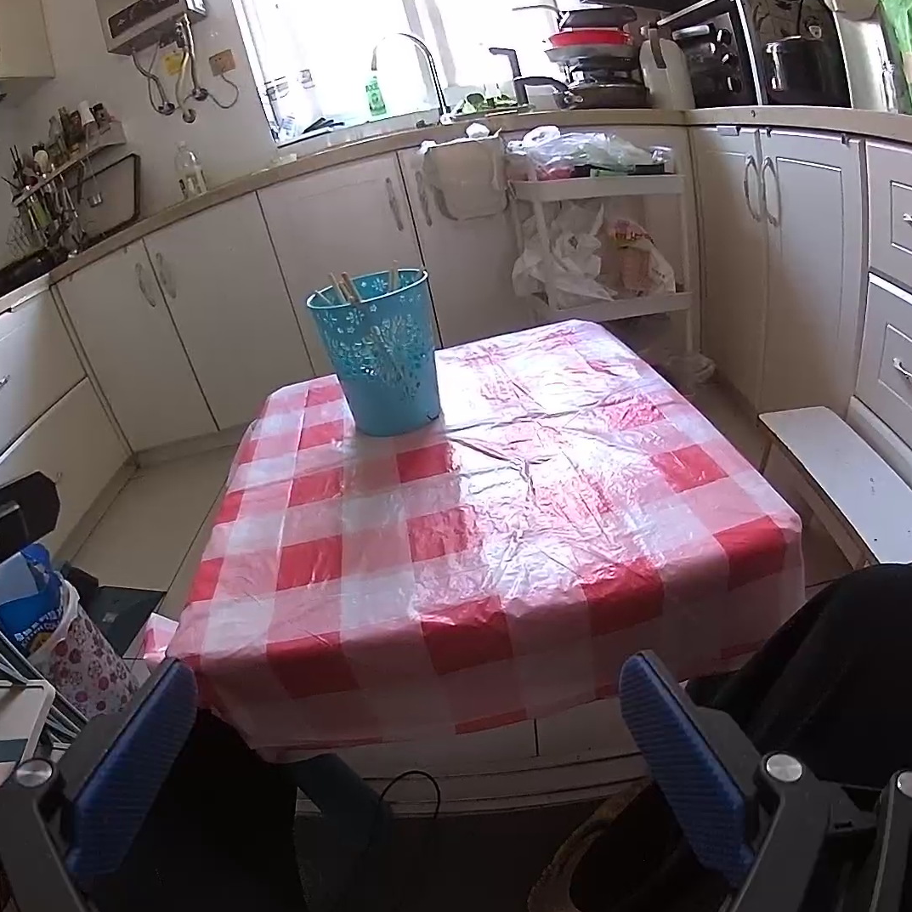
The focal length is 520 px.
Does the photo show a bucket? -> yes
